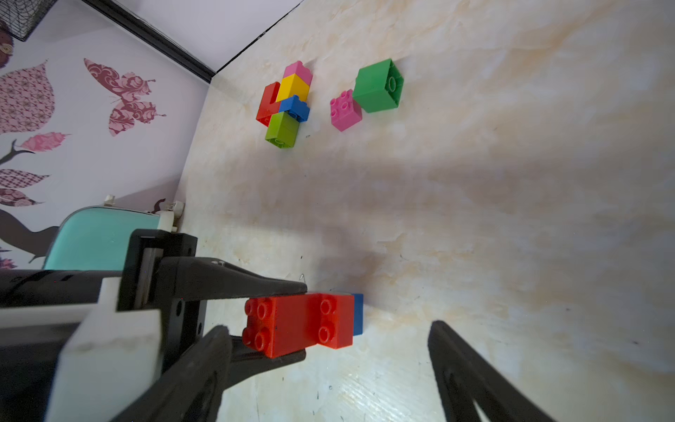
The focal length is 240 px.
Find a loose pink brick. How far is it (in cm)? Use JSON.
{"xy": [345, 109], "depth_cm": 26.9}
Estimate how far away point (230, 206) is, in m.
0.438
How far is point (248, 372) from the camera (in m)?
0.139
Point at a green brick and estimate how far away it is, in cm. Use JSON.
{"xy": [378, 85], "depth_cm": 23.4}
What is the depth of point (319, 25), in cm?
40.2
